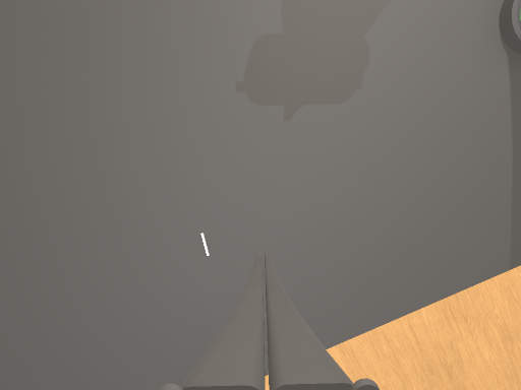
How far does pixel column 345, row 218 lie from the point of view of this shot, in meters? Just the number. 0.366
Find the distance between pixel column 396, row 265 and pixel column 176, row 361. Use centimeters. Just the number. 35.9
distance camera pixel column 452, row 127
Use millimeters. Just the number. 343
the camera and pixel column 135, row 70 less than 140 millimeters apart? no
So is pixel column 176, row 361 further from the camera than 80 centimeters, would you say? no
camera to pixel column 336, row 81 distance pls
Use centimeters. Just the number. 33.6
